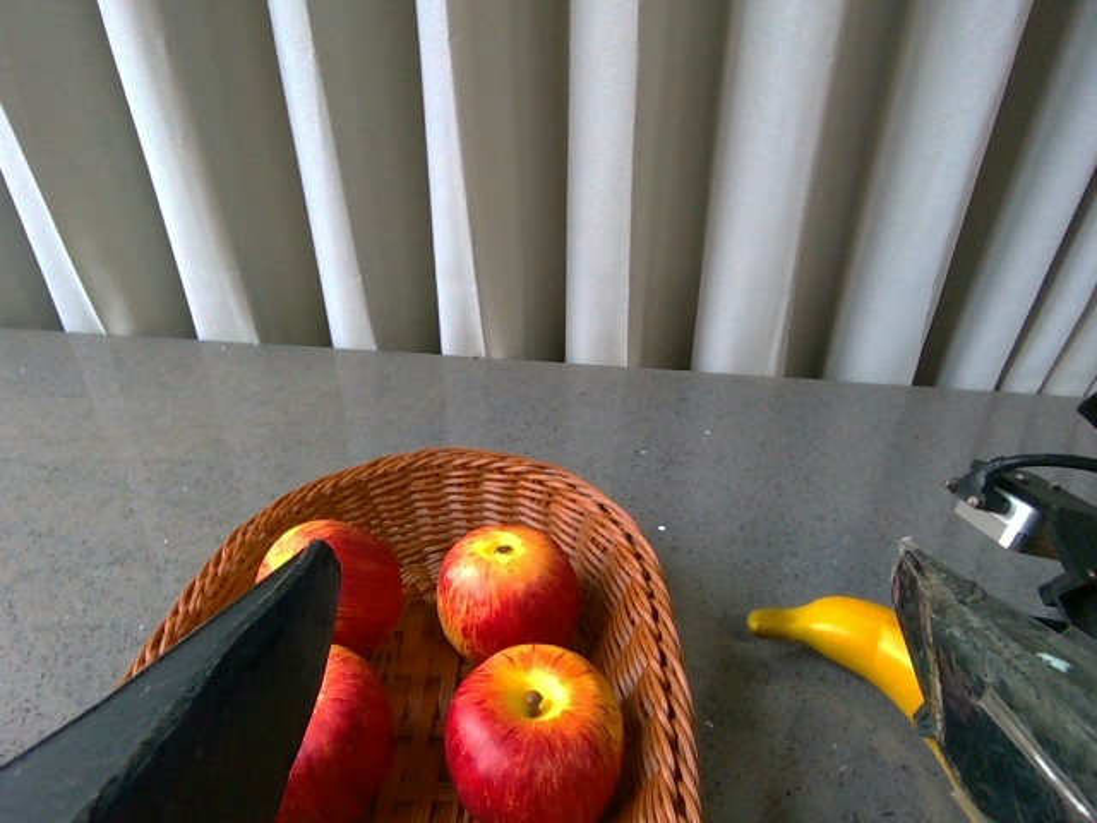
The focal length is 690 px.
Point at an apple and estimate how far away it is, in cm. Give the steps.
Pixel: (535, 732)
Endpoints: (444, 733), (623, 733)
Apparent size = 623 - 444 = 179 px
True size ≈ 6.8 cm
Depth = focal length * true size / apparent size = 690 * 6.8 / 179 = 26.2 cm
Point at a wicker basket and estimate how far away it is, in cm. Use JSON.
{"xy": [420, 498], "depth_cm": 42.6}
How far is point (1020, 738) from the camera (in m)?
0.073
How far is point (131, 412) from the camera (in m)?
0.616
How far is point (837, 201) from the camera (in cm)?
59.1
